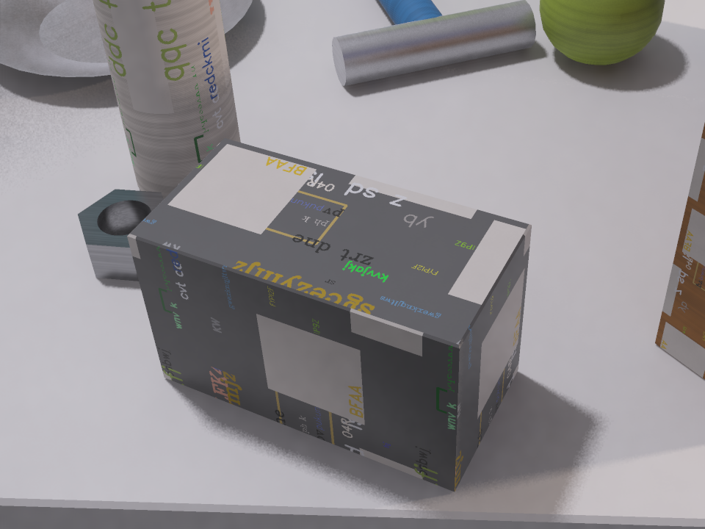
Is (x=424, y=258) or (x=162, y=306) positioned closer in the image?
(x=424, y=258)

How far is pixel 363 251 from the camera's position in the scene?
349 millimetres

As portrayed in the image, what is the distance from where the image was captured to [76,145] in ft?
1.755

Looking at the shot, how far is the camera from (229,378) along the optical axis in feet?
1.279

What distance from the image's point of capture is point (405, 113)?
0.542m

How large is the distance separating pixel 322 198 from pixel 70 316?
0.140 m

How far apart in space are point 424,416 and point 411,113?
0.235 meters

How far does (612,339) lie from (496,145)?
0.139m

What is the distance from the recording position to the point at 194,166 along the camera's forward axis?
472 millimetres

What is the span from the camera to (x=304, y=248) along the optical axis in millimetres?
351

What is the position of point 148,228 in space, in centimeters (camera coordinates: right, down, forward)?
(-7.2, -1.3, 36.3)

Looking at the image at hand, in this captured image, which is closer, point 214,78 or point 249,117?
point 214,78

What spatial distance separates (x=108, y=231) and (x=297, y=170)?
12.8 centimetres

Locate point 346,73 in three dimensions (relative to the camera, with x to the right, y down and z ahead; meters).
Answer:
(-0.003, -0.102, 0.548)

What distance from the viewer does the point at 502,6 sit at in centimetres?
56.7

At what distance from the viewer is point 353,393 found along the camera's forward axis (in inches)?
14.08

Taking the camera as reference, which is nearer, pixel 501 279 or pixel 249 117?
pixel 501 279

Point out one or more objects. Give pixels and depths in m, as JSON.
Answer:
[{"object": "box", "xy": [336, 305], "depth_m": 0.331}]
